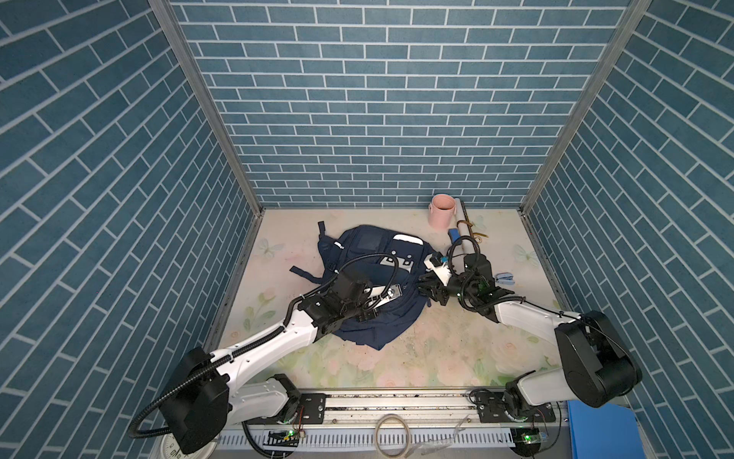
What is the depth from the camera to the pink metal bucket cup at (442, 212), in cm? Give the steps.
Physical span ≈ 11.1 cm
Edges: (428, 212), (456, 212)
Span in pixels = 456 − 428 = 28 px
Focal length ≈ 280 px
Distance = focal length × physical span ÷ span in pixels = 280 × 11.1 ÷ 28 = 111.0 cm
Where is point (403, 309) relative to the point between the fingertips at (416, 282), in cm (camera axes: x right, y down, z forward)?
-4.4, 7.5, -3.3
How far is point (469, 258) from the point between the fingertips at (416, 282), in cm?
19.5
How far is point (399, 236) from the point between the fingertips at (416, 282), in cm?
25.9
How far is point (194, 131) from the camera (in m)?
0.857
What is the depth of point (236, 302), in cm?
95.3
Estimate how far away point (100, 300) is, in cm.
56.4
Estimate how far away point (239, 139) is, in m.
1.005
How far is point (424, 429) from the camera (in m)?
0.730
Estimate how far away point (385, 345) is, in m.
0.855
